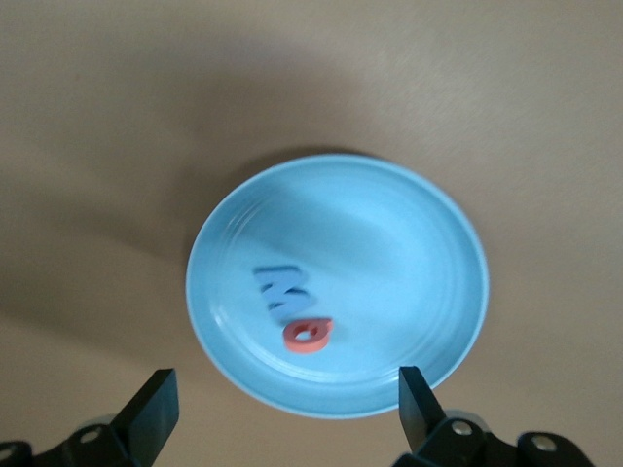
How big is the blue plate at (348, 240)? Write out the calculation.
True span ≈ 19.2 cm
Edges: (187, 286), (488, 286)
Span in the image = 488 - 187 = 301 px
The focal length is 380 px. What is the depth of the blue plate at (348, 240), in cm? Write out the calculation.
Depth = focal length · true span / span in the image = 380 · 19.2 / 301 = 24.2 cm
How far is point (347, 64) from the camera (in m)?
0.217
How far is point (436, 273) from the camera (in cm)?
25.7
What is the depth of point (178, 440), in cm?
33.3
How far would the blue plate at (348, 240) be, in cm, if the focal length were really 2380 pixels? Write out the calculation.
Depth = focal length · true span / span in the image = 2380 · 19.2 / 301 = 151.8 cm
